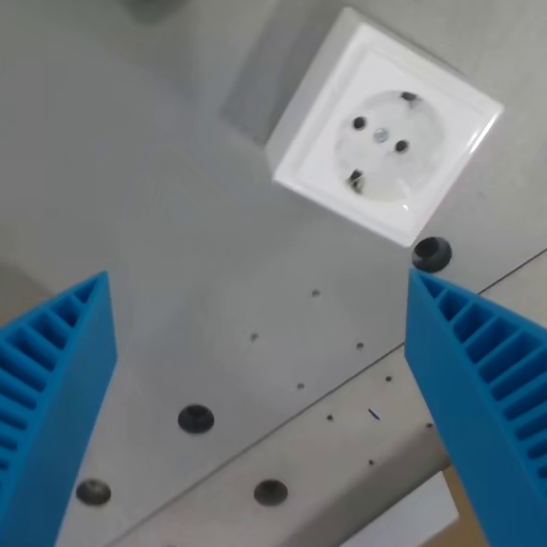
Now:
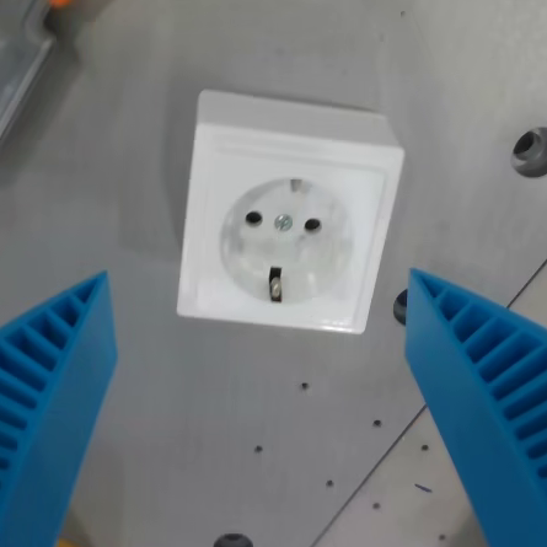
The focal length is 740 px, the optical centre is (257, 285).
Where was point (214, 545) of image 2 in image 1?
[181, 412]
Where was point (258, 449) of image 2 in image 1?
[253, 336]
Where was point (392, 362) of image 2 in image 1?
[394, 296]
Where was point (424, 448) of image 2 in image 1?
[388, 379]
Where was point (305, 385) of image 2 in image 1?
[316, 292]
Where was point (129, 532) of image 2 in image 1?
[113, 376]
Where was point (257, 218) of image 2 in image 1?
[361, 124]
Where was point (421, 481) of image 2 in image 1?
[374, 407]
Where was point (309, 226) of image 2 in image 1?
[398, 146]
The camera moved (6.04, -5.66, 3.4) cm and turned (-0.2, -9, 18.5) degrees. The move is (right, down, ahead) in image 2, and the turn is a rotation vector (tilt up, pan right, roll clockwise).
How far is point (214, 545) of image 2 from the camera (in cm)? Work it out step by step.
In image 1: (181, 412)
Lens distortion: small
Without the rotation = (181, 412) rotated by (0.2, 9, -18.5) degrees = (339, 408)
Disparity in y = 408 - 545 = -137 px
Pixels from centre = 408 - 285 = 123 px
Depth = (focal length × move down - pixels from centre × move ahead) / disparity = (740 × (-5.66) - 123 × 3.4) / (-137) = (-4188.4 - 418.2) / (-137) = -4606.6 / (-137) = 33.6 cm
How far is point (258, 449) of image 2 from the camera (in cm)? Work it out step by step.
In image 1: (253, 336)
Lens distortion: small
Without the rotation = (253, 336) rotated by (0.2, 9, -18.5) degrees = (384, 314)
Disparity in y = 314 - 449 = -135 px
Pixels from centre = 314 - 285 = 29 px
Depth = (focal length × move down - pixels from centre × move ahead) / disparity = (740 × (-5.66) - 29 × 3.4) / (-135) = (-4188.4 - 98.6) / (-135) = -4287 / (-135) = 31.8 cm
